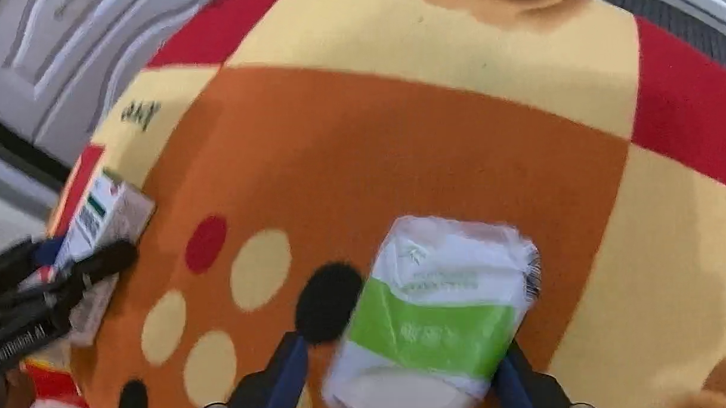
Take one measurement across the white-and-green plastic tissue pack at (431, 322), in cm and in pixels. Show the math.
Physical size ≈ 4.8 cm
Edges: (362, 290), (504, 357)
Size in the image = √((504 − 362)² + (357 − 290)²) = 157 px
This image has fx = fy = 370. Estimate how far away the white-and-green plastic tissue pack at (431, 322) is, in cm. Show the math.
Depth = focal length × physical size / size in the image = 370 × 4.8 / 157 = 11.3 cm
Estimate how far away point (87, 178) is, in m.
0.22
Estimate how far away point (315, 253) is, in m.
0.15
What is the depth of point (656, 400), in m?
0.10
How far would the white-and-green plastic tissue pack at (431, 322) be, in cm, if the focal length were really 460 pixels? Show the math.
Depth = focal length × physical size / size in the image = 460 × 4.8 / 157 = 14.1 cm
